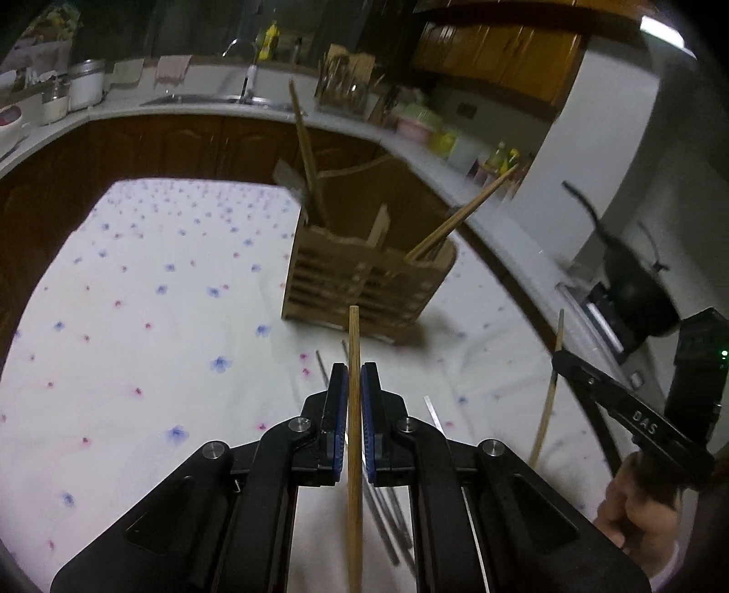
Query: What is the depth value of point (183, 216)?
Options: 9.1 centimetres | 36.8 centimetres | 23.1 centimetres | 14.5 centimetres
Result: 36.8 centimetres
Query: Work out how far point (118, 204) is from the camera's viewpoint.
Options: 33.6 centimetres | 15.7 centimetres
Result: 33.6 centimetres
Query: Depth to point (388, 136), please.
Options: 217.7 centimetres | 125.0 centimetres | 71.7 centimetres | 379.3 centimetres
Result: 125.0 centimetres
